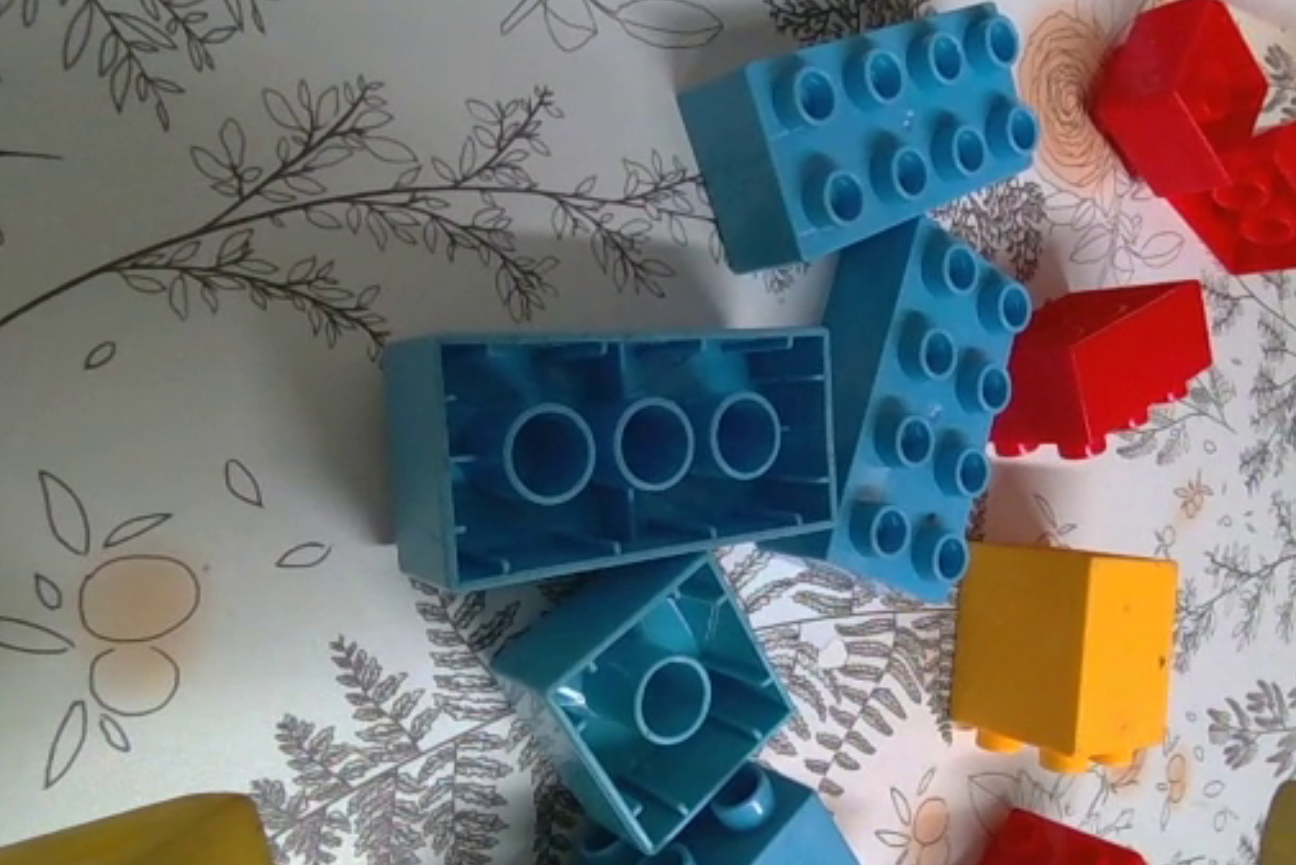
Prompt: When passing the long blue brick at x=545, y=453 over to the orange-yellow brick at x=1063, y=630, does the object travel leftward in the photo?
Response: no

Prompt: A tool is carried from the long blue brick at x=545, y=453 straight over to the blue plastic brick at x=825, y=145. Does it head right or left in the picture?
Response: right

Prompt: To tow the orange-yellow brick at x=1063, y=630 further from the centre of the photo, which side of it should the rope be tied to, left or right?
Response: right

